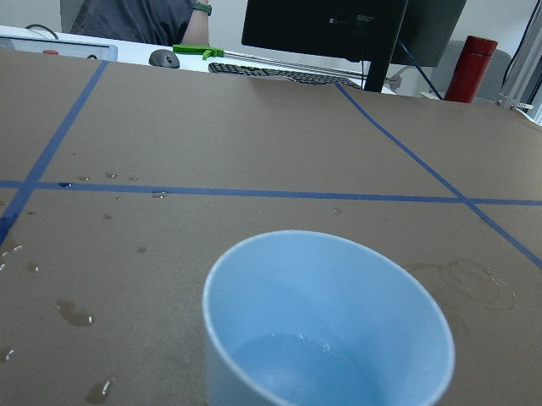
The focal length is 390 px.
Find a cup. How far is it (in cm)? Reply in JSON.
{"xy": [317, 321], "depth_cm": 16.8}
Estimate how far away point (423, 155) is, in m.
0.498
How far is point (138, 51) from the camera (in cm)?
112.5
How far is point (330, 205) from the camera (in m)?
0.347
